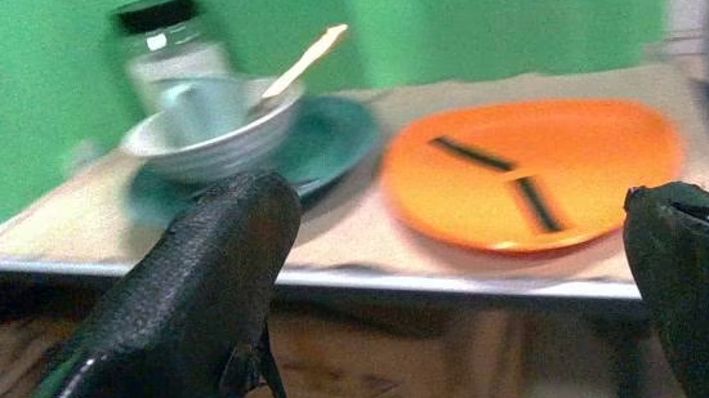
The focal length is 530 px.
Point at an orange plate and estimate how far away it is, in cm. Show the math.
Position in the image: (569, 156)
Edges: (386, 192), (680, 159)
Apparent span = √((680 - 386)² + (192 - 159)²) = 296 px
Physical span ≈ 21.2 cm
Depth = focal length · physical span / apparent span = 530 · 21.2 / 296 = 38.0 cm
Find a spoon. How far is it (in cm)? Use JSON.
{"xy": [333, 34], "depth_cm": 49.3}
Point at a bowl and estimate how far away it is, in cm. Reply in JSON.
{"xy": [241, 150], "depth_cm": 41.4}
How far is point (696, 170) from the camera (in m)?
0.367
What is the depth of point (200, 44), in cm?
59.5
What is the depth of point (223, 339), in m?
0.069
